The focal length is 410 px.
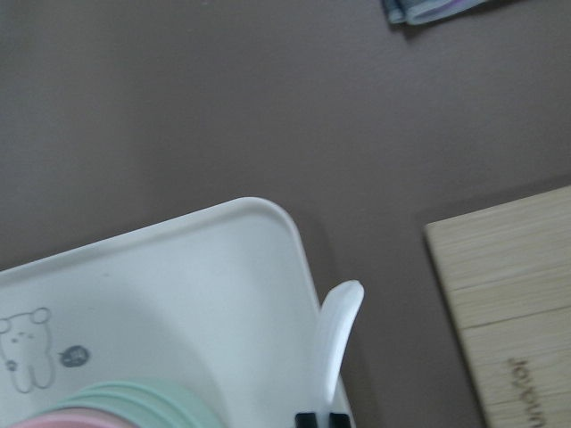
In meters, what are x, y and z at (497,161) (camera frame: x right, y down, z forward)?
(0.128, -0.031, 0.251)

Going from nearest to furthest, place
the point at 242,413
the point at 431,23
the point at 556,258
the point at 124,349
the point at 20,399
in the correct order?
the point at 556,258 < the point at 431,23 < the point at 242,413 < the point at 124,349 < the point at 20,399

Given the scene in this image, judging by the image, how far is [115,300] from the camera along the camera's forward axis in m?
0.313

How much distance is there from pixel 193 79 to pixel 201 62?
1.4cm

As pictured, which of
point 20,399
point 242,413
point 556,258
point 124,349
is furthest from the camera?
point 20,399

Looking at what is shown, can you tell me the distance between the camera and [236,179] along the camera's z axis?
11.53 inches

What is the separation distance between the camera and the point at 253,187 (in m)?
0.289

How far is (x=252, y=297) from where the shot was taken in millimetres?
286

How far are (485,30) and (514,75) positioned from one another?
3.3 cm

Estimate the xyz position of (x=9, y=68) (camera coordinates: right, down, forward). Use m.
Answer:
(-0.236, -0.123, 0.349)

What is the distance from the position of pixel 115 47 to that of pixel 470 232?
0.291m

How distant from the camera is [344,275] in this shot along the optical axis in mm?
271

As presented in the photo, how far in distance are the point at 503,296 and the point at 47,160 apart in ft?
1.129

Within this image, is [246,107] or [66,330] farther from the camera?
[66,330]

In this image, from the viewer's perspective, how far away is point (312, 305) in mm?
274

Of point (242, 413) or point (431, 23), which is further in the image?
point (242, 413)

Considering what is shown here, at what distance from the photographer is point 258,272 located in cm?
28.5

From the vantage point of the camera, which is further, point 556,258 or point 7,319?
point 7,319

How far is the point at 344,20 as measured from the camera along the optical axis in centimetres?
27.8

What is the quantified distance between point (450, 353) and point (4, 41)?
16.77 inches

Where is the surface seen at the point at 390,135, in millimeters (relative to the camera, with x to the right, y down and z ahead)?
(67, -50, 268)

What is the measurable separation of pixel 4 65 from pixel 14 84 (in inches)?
0.82

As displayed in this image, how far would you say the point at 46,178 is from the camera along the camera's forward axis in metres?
0.334
